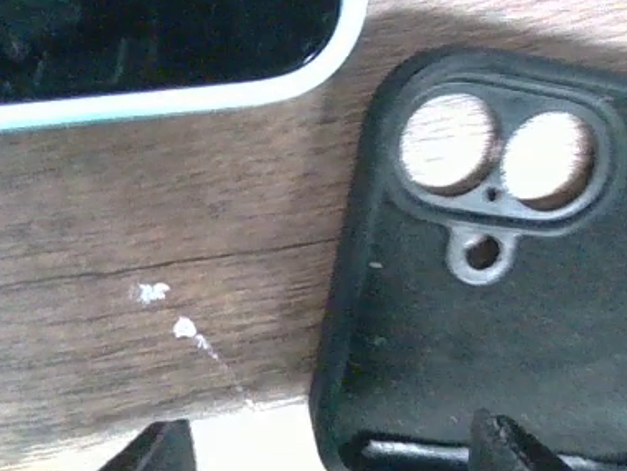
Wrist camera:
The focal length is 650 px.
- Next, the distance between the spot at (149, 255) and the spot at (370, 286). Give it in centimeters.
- I get 3.6 cm.
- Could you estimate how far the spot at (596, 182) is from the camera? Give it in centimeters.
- I'd say 11.1 cm.
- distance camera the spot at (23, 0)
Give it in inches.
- I'd say 3.1 in.
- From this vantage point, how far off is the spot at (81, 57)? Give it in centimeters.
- Maybe 8.2 cm.
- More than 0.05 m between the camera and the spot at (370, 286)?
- Yes
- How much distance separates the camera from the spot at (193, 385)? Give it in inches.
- Depth: 4.4 in.
